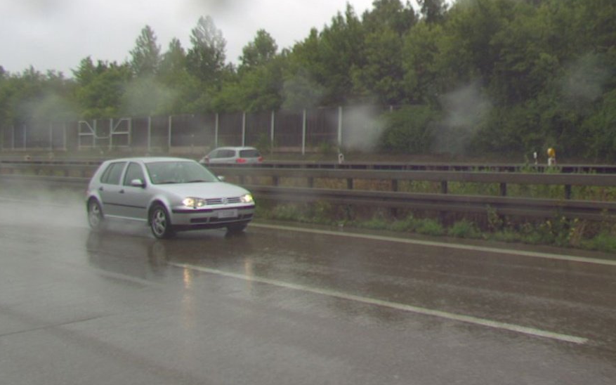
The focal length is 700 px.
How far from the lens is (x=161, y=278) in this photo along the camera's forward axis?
47.9 ft

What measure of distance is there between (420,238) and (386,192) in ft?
9.00

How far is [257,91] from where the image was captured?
60.4 meters

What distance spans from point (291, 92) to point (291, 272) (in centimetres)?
4007

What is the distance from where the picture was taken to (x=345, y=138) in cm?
5203

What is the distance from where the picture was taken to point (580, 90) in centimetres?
4044

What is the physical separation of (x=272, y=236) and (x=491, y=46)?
32.9m

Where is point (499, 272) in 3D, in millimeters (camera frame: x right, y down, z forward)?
(3243, 1328, 11648)

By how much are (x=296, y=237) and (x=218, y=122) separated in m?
49.7

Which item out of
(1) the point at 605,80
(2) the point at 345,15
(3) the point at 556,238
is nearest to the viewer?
(3) the point at 556,238

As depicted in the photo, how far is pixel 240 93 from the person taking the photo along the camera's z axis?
62.4 meters

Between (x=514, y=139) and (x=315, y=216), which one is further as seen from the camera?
(x=514, y=139)

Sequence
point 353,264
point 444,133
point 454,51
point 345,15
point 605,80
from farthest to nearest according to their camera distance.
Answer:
1. point 345,15
2. point 454,51
3. point 444,133
4. point 605,80
5. point 353,264

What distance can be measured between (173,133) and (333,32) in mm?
22907

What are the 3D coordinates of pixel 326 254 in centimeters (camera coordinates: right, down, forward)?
(42, 126, 1495)

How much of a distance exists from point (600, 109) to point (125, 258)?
30428 mm

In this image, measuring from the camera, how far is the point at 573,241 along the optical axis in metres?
10.5

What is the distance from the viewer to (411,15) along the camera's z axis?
57814 millimetres

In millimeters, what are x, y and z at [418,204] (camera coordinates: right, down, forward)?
(2096, 231, 13171)

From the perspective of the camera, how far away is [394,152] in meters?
47.1

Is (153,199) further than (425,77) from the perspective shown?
No

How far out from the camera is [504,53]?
4449 cm

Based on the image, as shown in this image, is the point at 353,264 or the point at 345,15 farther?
the point at 345,15
